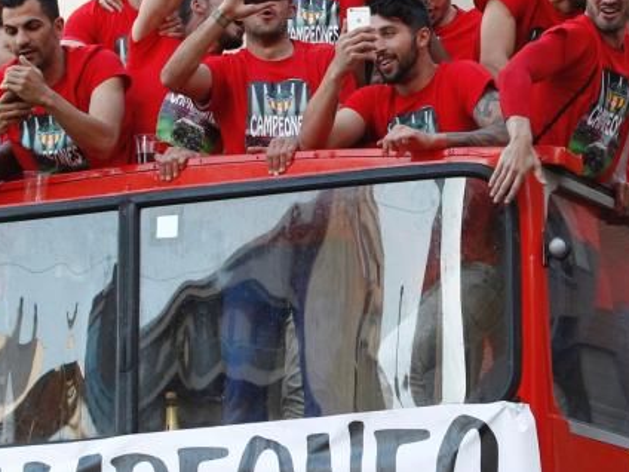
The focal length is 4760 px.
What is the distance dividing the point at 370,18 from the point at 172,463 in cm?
200

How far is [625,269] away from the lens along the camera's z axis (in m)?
14.7

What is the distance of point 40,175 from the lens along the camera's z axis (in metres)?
14.9

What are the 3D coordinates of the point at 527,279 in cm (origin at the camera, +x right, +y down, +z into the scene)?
(61, 12, 1354)

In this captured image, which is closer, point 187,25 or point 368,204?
point 368,204

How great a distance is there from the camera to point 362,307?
13832 mm

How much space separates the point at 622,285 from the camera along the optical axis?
1464cm

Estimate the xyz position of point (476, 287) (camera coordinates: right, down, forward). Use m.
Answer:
(0.47, 0.15, 13.64)

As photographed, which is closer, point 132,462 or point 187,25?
point 132,462

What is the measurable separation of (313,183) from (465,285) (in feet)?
2.29

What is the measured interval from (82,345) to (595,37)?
196 centimetres

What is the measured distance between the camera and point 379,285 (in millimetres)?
13831

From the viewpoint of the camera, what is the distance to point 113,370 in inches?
558

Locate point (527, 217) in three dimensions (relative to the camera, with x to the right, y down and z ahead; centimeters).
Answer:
(61, -5, 1366)

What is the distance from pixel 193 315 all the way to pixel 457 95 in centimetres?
134

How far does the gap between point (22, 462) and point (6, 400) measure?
332 mm

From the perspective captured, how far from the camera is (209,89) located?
51.2 ft

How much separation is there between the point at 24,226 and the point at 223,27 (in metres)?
1.03

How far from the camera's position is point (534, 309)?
1347 centimetres

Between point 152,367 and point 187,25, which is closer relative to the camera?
point 152,367

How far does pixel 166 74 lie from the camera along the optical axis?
50.0 ft
